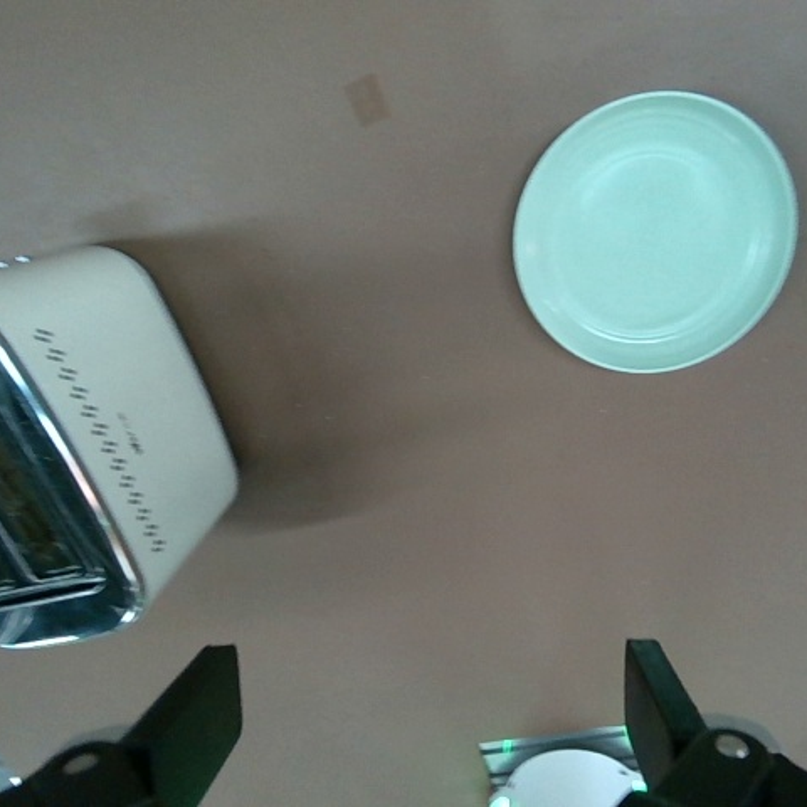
Relative to the end effector, the toaster falls on the left.
To line the gripper up with the pale green plate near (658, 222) in its own frame, it must move seventeen centimetres up.
The gripper's remaining advance to be level with the toaster is twenty-four centimetres.
The left-right offset of the pale green plate with respect to the end effector is fourteen centimetres right.
The pale green plate lies ahead of the gripper tips, along the gripper axis, by thirty-three centimetres.
